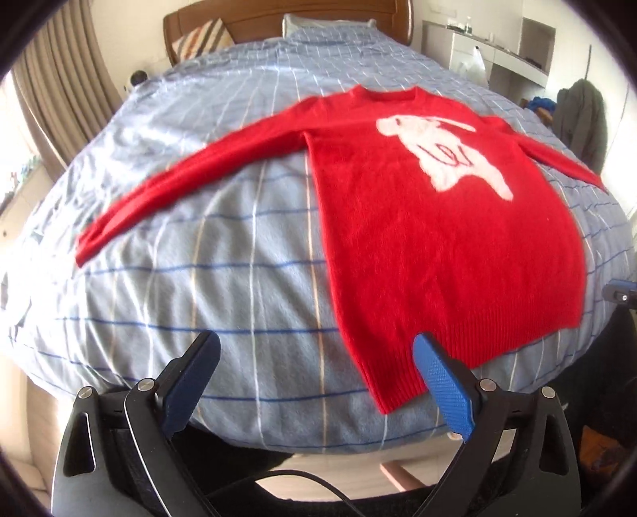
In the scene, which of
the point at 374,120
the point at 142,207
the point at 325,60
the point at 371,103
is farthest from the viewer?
the point at 325,60

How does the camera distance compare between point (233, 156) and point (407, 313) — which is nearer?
point (407, 313)

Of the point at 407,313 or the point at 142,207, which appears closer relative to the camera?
the point at 407,313

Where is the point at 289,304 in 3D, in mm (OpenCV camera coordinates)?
(-19, 30, 176)

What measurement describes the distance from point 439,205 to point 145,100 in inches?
45.11

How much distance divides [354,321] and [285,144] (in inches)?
8.39

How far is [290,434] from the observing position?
156mm

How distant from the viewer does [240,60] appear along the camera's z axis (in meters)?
0.845

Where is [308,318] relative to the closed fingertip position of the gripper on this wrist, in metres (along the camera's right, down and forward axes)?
(-0.005, 0.005, 0.043)

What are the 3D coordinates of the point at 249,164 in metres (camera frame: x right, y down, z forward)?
(-0.075, -0.114, 0.258)

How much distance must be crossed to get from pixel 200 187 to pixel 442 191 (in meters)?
0.258

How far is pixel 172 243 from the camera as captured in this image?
7.76 inches

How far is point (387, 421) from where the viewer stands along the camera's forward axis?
16.3 centimetres

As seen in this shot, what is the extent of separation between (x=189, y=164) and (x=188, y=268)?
6.51 inches

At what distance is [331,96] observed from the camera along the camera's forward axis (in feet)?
1.202

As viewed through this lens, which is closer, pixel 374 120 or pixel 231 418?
pixel 231 418

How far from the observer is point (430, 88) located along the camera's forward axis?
0.436m

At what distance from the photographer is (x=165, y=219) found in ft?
0.712

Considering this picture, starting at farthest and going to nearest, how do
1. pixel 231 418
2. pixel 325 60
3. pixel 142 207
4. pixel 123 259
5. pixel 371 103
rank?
pixel 325 60 > pixel 371 103 > pixel 142 207 > pixel 123 259 > pixel 231 418

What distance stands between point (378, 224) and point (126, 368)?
9.97 inches

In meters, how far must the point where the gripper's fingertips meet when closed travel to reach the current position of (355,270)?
0.063

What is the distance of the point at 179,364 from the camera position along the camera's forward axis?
79 millimetres

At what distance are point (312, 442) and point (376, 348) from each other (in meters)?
0.095

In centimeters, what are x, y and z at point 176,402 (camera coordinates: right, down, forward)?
(-4.8, 4.8, 6.5)

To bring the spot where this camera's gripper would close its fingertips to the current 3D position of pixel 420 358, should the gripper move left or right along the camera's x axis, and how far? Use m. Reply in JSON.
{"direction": "right", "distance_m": 0.051}

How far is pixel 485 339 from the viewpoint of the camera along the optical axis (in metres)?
0.155

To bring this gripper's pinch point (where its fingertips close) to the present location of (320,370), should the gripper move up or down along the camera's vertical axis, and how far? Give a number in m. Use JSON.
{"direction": "down", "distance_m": 0.042}
